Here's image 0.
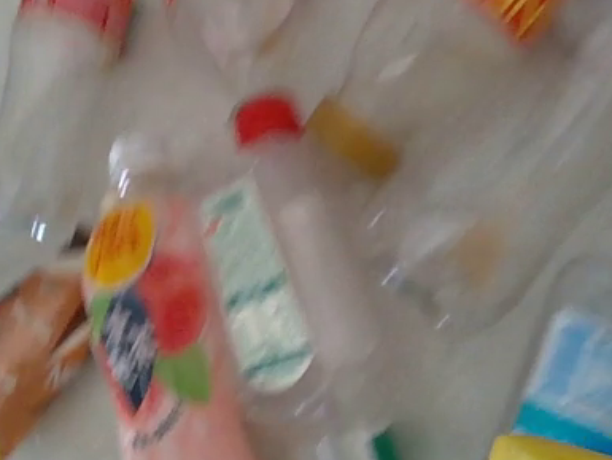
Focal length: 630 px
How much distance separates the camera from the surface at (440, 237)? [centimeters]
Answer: 24.1 cm.
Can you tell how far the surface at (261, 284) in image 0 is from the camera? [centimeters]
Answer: 22.6 cm.
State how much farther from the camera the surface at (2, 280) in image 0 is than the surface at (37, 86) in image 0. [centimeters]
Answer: 5.1 cm.
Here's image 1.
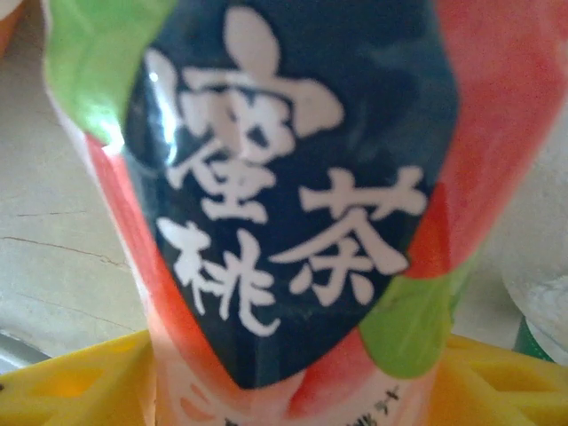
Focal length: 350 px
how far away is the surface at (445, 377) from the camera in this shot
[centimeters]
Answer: 6.9 cm.
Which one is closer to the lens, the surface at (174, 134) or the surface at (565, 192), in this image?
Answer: The surface at (174, 134).
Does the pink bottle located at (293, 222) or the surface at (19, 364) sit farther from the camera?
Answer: The surface at (19, 364).
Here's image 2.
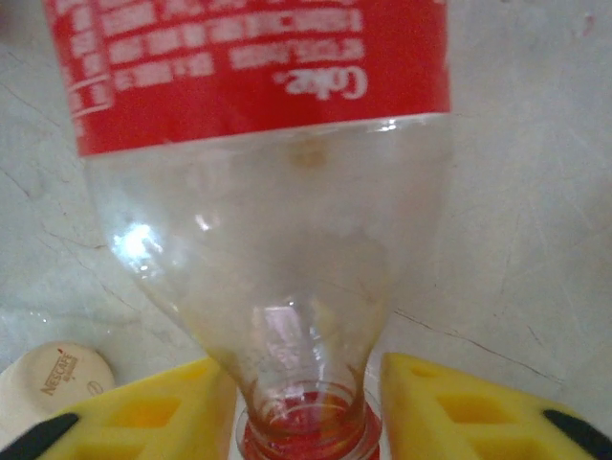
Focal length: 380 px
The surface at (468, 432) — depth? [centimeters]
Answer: 5.7 cm.
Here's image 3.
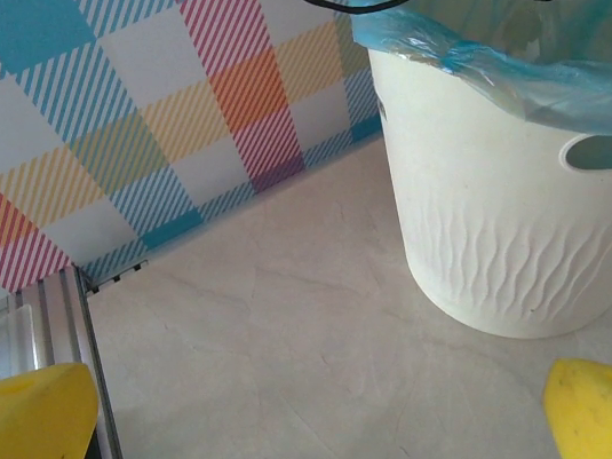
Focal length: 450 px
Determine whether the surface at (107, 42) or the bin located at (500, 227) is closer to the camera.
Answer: The bin located at (500, 227).
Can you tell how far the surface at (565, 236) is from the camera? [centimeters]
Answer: 26.9 cm.
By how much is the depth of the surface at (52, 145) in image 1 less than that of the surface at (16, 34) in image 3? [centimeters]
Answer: 31.0 cm.
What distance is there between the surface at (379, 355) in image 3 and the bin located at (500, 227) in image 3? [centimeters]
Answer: 20.8 cm.
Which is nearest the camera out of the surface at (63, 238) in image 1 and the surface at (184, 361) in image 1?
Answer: The surface at (184, 361) in image 1.
